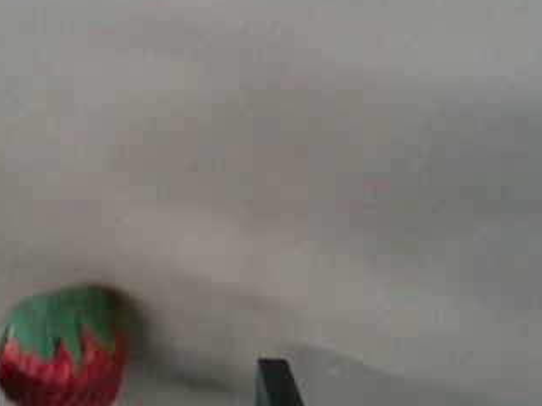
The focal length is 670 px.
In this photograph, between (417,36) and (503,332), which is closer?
(417,36)

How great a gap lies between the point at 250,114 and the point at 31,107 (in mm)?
53

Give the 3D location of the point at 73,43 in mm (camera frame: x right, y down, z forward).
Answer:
(-46, -37, 150)

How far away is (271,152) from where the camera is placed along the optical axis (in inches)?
6.16

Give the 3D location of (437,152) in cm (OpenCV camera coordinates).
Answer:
(3.7, -1.2, 15.5)

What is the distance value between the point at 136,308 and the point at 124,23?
0.236ft

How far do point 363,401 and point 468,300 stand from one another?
37mm

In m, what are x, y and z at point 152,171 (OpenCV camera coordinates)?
(-0.029, -0.008, 0.159)

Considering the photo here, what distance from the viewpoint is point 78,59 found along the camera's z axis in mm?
151

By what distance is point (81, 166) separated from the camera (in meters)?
0.16

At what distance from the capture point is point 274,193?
16.0 cm

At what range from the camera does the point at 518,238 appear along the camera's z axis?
161 millimetres

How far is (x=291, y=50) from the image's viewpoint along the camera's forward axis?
149mm

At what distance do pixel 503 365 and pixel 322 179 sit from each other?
0.206 feet

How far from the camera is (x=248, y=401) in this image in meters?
0.18

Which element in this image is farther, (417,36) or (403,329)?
(403,329)

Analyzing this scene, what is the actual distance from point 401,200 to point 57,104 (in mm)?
84

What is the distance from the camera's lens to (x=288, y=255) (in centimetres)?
16.4

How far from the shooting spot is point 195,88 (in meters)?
0.15

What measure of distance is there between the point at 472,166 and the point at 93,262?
0.09 metres
